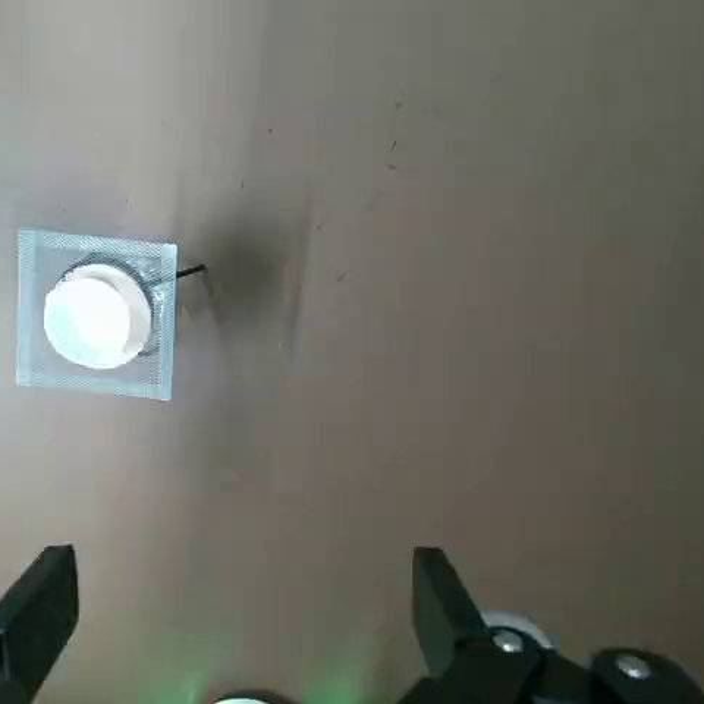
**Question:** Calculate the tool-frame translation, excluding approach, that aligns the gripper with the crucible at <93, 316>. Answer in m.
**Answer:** 0.135 m left, then 0.051 m up

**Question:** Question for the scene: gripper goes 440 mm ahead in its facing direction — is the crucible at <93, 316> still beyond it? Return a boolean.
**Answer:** False

